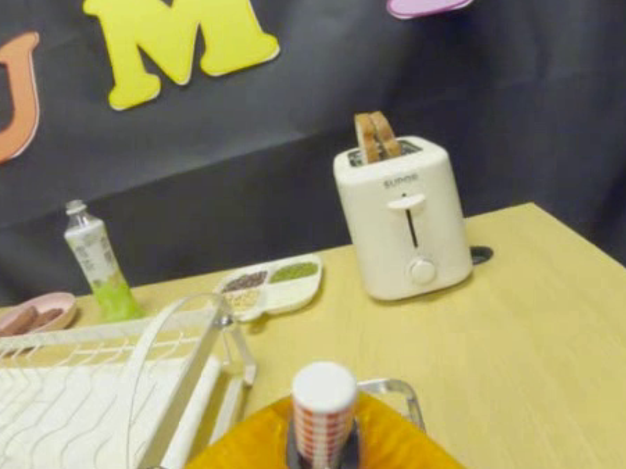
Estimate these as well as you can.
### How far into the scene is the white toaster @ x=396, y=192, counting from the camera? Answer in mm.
458

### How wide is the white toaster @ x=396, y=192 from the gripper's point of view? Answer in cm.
12.2

